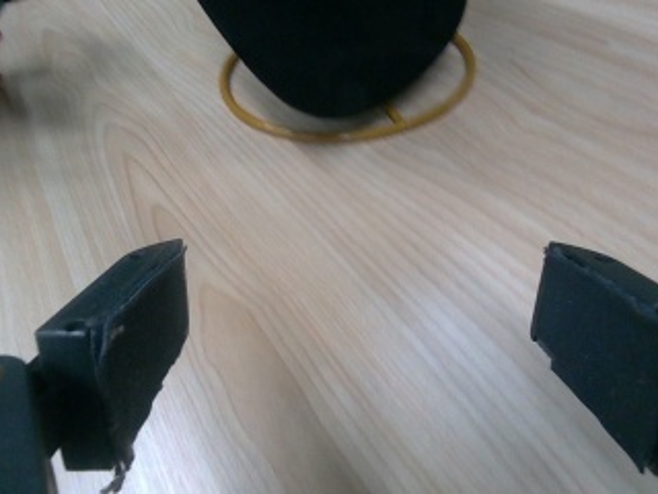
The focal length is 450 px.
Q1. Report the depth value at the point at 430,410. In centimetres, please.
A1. 14.5

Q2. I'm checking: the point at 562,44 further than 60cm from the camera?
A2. no

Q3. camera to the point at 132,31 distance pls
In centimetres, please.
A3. 35.3

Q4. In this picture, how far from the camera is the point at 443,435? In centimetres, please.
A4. 14.0

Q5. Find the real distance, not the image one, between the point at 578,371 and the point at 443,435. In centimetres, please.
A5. 6.7

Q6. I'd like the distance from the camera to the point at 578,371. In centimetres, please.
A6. 8.4

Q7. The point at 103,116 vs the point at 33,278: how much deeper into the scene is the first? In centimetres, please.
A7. 8.1

